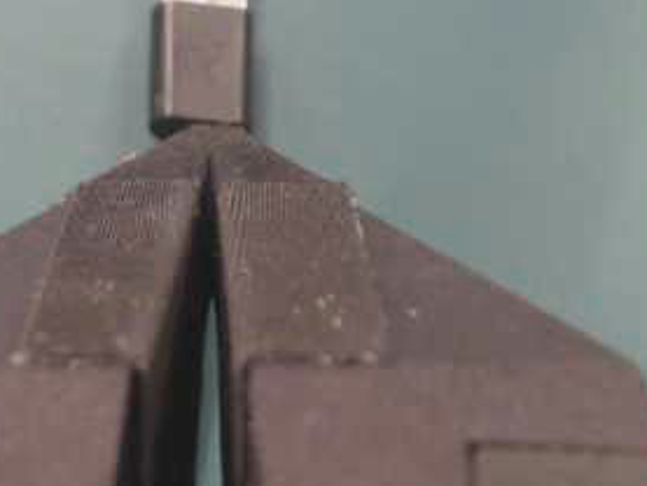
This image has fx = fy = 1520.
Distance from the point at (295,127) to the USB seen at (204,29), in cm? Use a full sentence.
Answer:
The straight-line distance between the USB seen at (204,29) and the point at (295,127) is 2.1cm.
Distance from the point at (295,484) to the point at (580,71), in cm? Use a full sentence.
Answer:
The straight-line distance between the point at (580,71) and the point at (295,484) is 12.6cm.
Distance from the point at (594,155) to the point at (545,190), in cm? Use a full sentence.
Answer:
The straight-line distance between the point at (545,190) and the point at (594,155) is 0.8cm.
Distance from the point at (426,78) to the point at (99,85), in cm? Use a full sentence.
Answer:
The straight-line distance between the point at (99,85) and the point at (426,78) is 4.2cm.
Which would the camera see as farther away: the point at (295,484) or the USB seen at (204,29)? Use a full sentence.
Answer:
Of the point at (295,484) and the USB seen at (204,29), the one with the larger depth is the USB seen at (204,29).
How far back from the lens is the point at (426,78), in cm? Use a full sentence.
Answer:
From where the picture was taken, the point at (426,78) is about 19.4cm away.
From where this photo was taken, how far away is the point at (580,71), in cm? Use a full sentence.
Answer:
Along the camera's viewing axis, the point at (580,71) is 19.5cm out.
